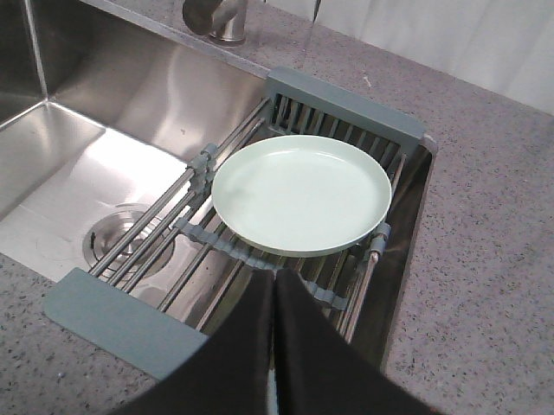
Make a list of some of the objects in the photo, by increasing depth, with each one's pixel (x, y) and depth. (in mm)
- gray dish drying rack: [103, 313]; 266 mm
- stainless steel sink: [101, 112]; 665 mm

